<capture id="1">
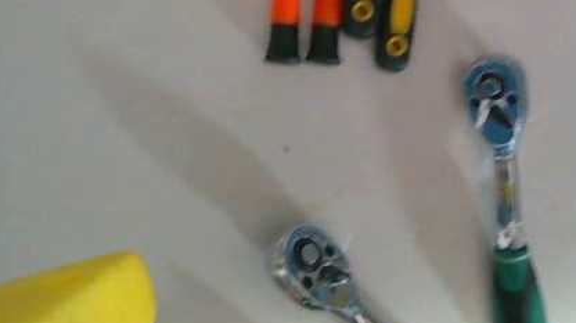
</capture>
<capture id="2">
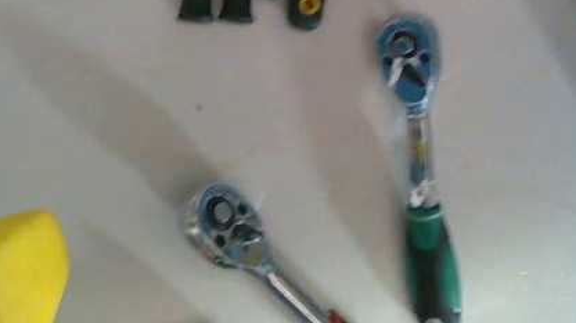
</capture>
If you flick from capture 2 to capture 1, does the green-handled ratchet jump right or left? Right
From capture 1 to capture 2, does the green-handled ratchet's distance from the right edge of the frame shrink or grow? Grow
